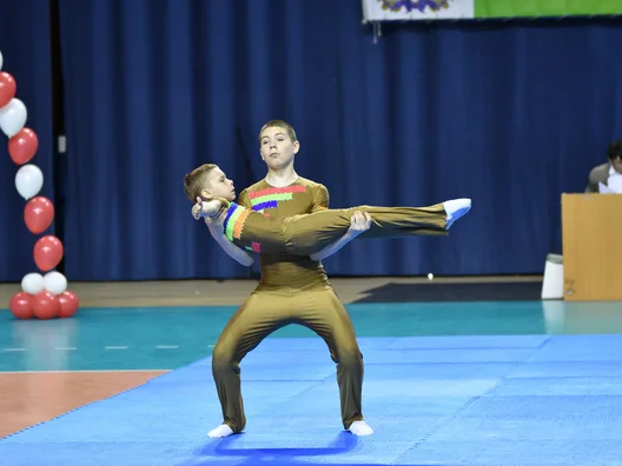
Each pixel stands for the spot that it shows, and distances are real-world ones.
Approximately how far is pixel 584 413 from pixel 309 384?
213cm

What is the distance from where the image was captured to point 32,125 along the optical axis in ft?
69.0

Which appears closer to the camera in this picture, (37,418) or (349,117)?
(37,418)

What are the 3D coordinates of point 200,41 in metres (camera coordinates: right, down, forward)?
(-1.16, -2.02, 20.91)

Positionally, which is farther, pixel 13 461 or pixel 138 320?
pixel 138 320

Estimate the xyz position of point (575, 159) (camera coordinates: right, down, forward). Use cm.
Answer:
(266, -74, 1991)

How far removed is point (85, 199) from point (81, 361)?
976cm

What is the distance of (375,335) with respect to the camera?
1320 cm

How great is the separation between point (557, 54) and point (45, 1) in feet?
17.9

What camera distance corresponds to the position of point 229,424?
24.9 feet

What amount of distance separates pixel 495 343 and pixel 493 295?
5.05 m

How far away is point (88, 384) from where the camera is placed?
1025 centimetres

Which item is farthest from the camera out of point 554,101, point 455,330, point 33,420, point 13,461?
point 554,101

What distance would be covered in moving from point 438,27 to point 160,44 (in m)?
3.03

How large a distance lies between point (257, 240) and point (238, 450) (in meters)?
0.77

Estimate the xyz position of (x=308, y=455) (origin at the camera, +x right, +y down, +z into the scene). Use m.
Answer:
(-0.01, 0.77, 6.87)

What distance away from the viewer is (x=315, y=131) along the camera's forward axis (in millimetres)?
20614

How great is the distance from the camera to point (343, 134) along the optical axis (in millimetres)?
20551

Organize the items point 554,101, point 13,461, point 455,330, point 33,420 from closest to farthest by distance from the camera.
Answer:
point 13,461, point 33,420, point 455,330, point 554,101

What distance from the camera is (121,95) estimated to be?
21.2 m

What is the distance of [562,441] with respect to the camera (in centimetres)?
705

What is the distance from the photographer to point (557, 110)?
19912 millimetres
